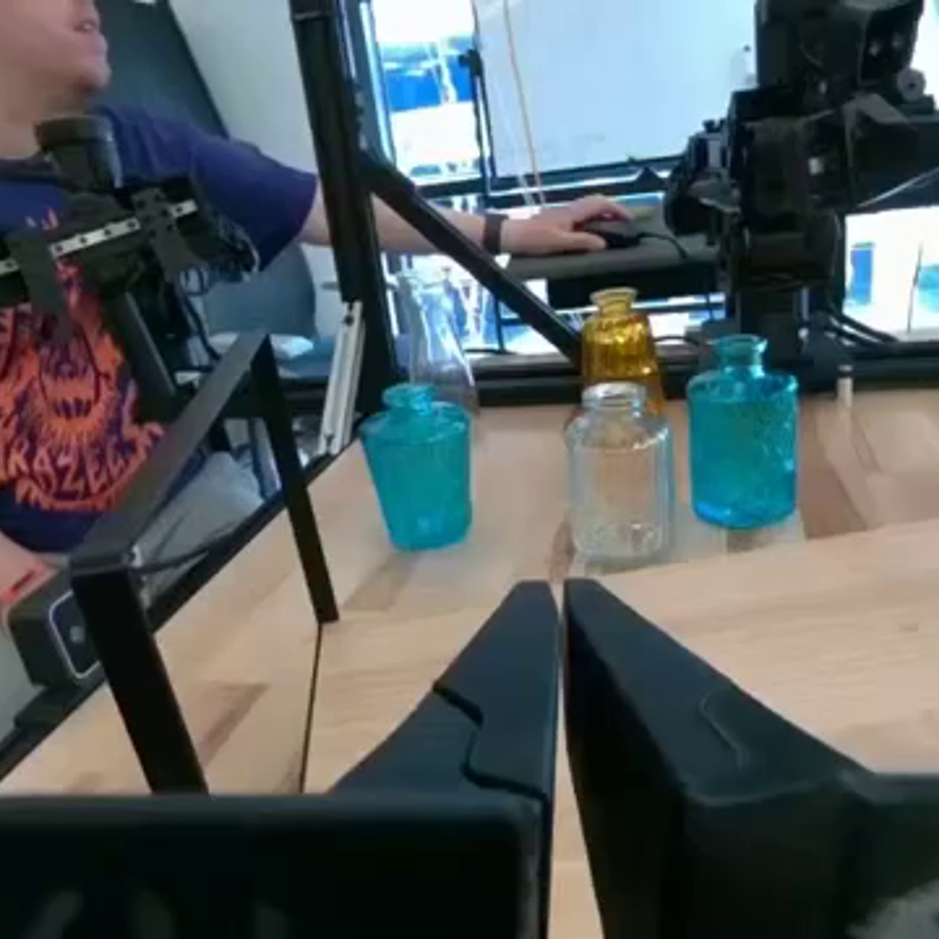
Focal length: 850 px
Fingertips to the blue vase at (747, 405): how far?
Something like 40.8 cm.
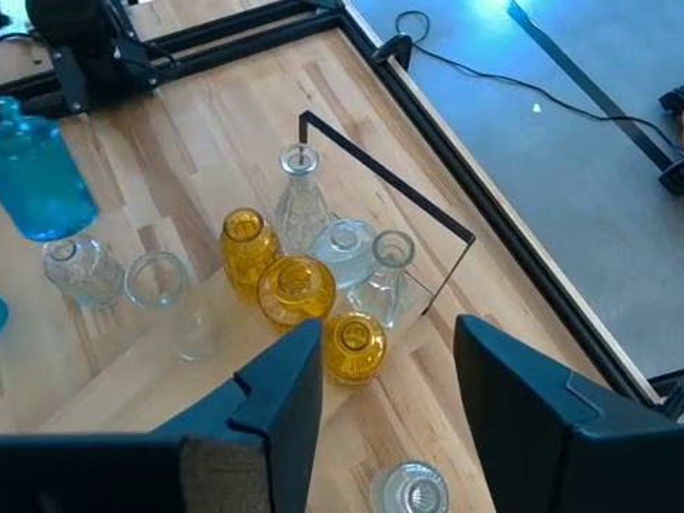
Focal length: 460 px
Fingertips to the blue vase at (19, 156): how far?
Something like 34.6 cm.
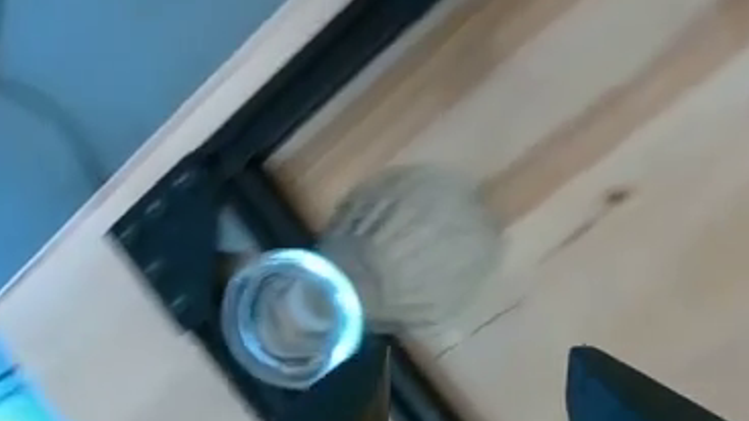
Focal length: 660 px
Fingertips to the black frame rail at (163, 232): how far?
Something like 23.2 cm.
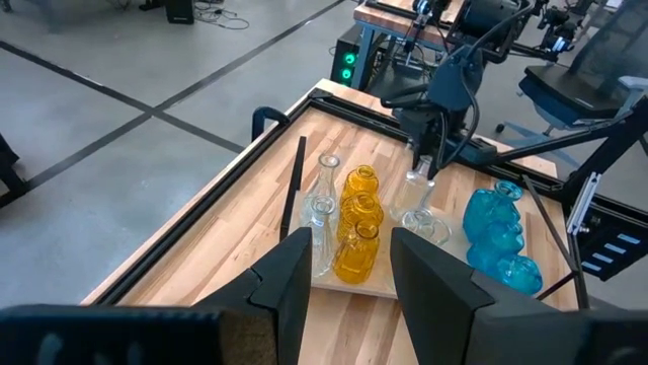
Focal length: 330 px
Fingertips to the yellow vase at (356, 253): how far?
Something like 40.0 cm.
